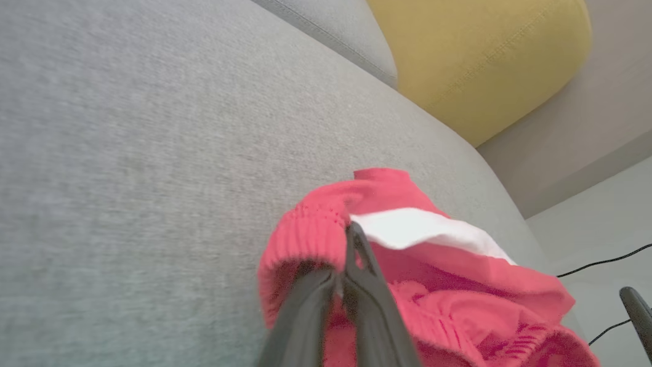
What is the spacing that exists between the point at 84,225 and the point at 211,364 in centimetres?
6.1

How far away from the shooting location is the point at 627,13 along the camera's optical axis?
25.13 inches

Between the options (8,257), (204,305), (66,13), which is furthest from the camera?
(66,13)

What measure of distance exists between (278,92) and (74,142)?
0.443 feet

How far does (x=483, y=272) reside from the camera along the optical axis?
0.147 metres

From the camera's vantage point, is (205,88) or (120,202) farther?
(205,88)

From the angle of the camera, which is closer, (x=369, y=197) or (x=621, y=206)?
(x=369, y=197)

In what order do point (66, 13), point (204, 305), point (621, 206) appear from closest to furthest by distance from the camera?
point (204, 305), point (66, 13), point (621, 206)

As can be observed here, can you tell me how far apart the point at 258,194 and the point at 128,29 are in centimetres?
10.7

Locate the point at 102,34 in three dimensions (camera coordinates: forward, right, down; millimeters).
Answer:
(146, -104, -70)

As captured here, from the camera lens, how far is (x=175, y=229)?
0.114 m

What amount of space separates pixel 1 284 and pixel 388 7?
2.595 feet

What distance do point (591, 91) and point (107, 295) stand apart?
36.65 inches

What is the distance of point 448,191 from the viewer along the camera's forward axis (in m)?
0.354

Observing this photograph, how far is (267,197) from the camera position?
15.3cm

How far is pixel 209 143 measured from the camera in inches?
5.84

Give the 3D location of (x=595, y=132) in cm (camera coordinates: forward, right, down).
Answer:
(66.8, 62.5, -12.2)

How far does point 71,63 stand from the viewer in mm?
125

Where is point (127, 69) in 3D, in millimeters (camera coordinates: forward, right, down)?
(143, -91, -52)

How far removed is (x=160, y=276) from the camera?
0.101 m

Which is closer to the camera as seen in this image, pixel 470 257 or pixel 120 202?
pixel 120 202

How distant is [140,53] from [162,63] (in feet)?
0.034

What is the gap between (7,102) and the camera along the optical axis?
10.1 centimetres
